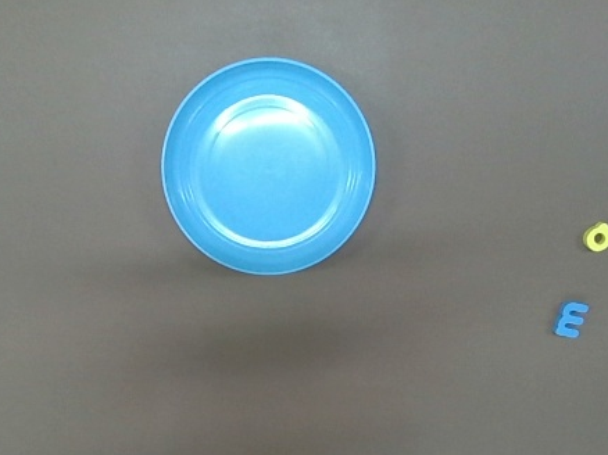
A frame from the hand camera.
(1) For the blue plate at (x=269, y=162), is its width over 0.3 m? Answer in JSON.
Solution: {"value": false}
